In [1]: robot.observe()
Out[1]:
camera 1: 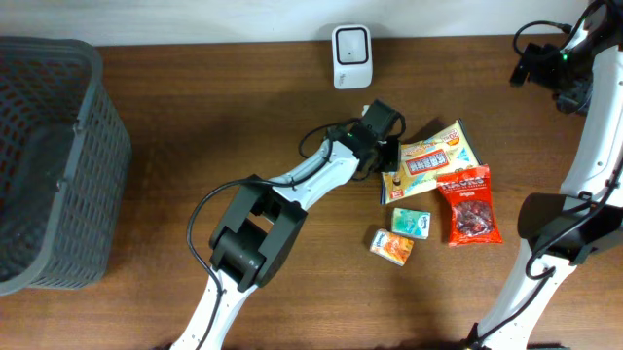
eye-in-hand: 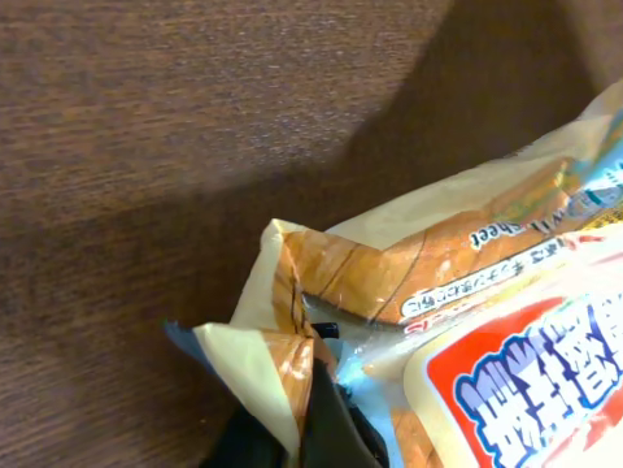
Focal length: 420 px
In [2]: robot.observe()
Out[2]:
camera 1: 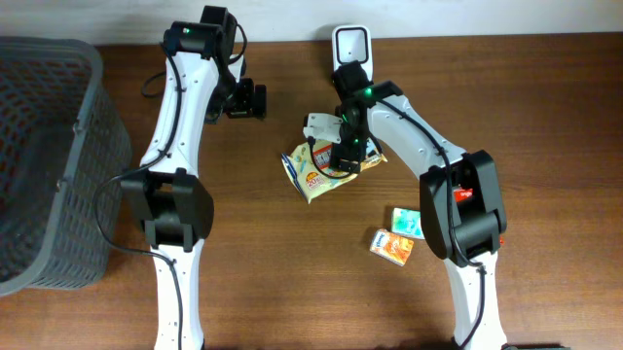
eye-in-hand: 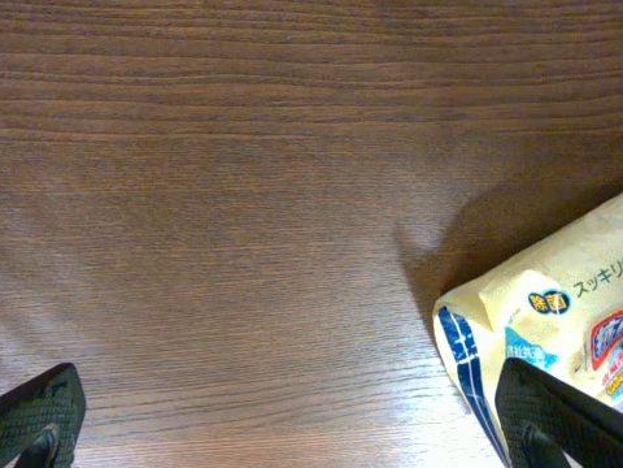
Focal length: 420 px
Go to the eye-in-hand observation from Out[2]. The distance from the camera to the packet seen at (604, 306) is 7.6 in.
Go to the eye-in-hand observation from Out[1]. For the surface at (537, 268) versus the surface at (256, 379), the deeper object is the surface at (537, 268).
